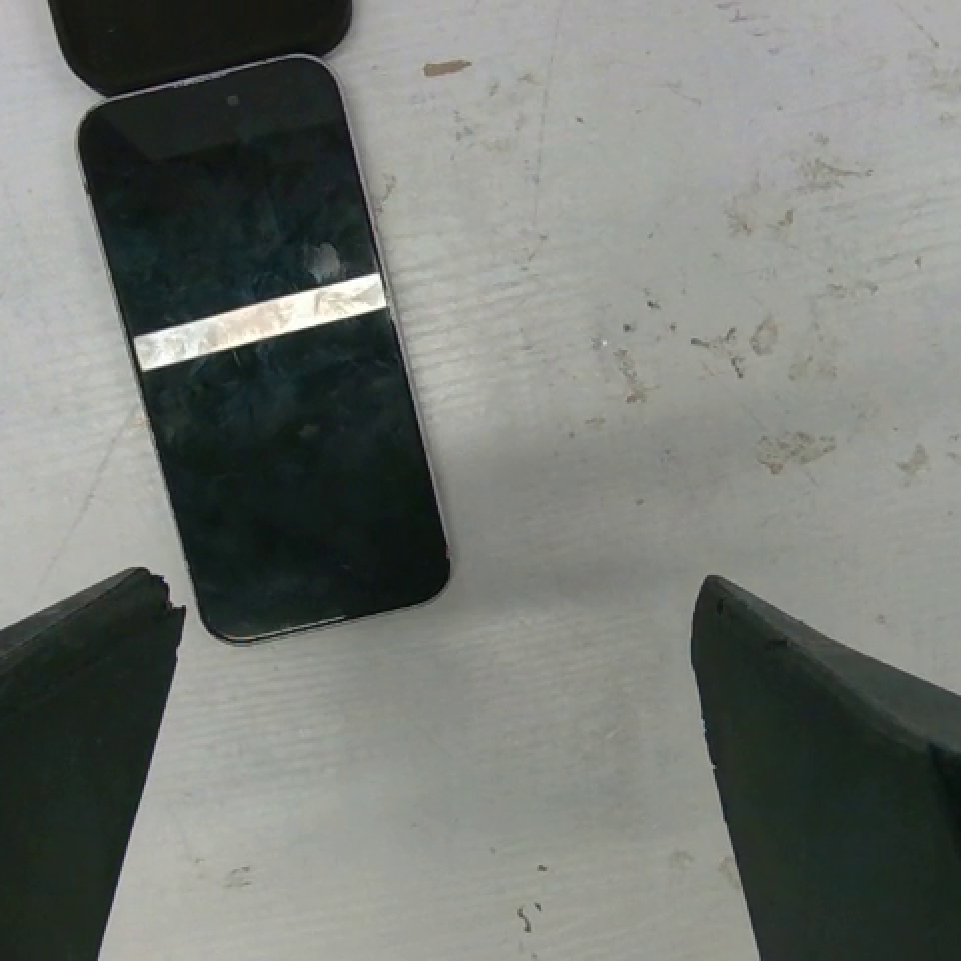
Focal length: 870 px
The phone case seen at (139, 45) is at a depth of 22.4 cm.
Measured sideways from the fingers, the position of the phone case seen at (139, 45) is 7.9 cm to the left.
